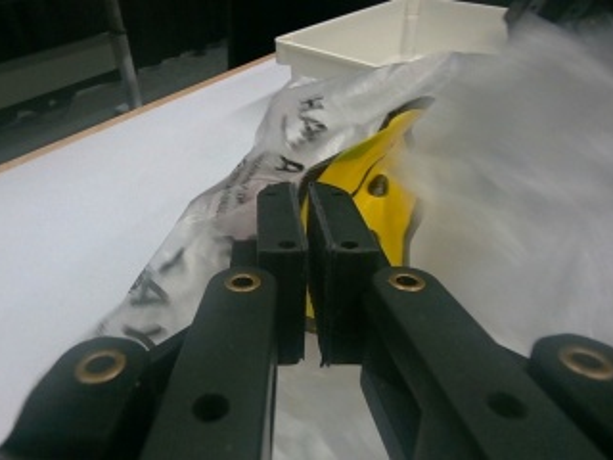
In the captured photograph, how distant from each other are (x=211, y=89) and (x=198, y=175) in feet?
0.711

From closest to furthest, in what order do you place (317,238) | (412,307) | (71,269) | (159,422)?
(159,422)
(412,307)
(317,238)
(71,269)

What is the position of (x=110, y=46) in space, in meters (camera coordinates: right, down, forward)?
(-0.817, -0.761, 1.661)

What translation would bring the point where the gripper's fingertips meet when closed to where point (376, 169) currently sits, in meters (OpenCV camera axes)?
(0.022, -0.022, 0.030)

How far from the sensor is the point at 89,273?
27.8 cm

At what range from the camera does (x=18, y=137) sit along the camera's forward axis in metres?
1.663

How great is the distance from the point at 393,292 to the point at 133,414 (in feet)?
0.149

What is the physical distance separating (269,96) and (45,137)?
1576 millimetres

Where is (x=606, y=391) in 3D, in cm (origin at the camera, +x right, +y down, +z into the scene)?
(3.9, 2.1, 5.7)

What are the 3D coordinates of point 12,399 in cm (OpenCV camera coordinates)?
(-15.5, 8.9, 20.5)

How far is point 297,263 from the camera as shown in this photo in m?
0.084

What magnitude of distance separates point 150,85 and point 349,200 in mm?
1971

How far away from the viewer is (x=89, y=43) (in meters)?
1.610

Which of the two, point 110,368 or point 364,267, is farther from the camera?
point 364,267

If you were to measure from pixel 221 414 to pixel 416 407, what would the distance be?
0.094 ft

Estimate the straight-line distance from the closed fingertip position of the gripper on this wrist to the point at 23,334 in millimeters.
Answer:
221

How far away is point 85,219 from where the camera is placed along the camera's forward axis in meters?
0.323

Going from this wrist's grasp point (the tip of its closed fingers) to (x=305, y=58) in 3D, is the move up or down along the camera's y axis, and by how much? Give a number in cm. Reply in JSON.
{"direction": "up", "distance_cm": 17.5}

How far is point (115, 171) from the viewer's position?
1.243 feet

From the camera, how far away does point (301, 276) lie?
3.36 inches

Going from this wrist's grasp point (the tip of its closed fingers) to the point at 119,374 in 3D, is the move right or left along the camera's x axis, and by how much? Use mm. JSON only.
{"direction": "left", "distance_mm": 28}

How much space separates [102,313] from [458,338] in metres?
0.244

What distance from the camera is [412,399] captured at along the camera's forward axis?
0.063 metres

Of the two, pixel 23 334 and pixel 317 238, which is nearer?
pixel 317 238

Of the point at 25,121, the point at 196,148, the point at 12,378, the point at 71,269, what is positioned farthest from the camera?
the point at 25,121

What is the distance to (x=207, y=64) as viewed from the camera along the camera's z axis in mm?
1999

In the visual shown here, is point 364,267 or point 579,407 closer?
point 579,407
